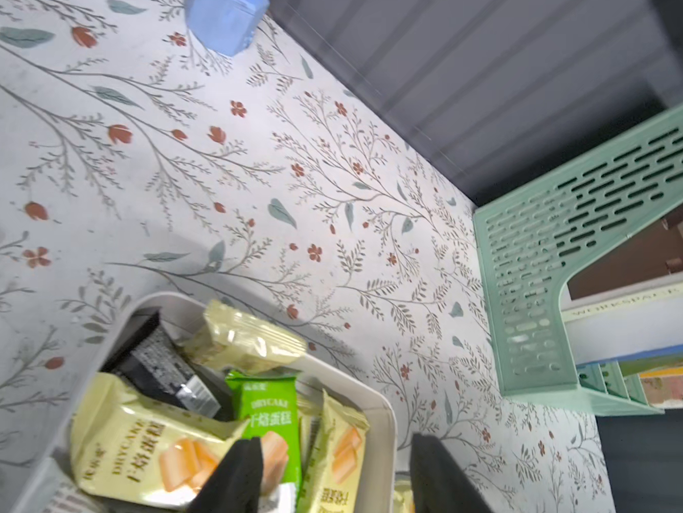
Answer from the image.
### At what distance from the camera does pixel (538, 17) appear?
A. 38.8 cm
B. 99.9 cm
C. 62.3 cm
A

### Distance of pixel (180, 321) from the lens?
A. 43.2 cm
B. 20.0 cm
B

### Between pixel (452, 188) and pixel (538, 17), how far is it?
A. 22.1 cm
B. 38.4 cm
A

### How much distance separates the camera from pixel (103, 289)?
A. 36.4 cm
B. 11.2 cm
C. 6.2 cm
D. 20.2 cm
D

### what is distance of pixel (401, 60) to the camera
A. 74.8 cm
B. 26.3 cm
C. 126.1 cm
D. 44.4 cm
D

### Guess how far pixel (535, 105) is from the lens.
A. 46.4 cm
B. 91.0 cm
A

